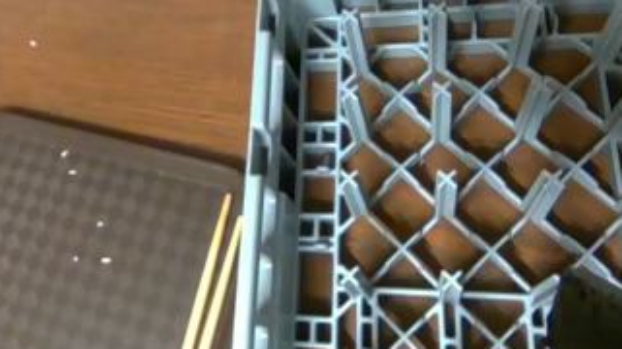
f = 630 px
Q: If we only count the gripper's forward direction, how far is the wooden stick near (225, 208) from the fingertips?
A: 31.2 centimetres
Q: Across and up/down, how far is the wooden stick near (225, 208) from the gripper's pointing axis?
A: left: 0.6 centimetres / down: 19.4 centimetres
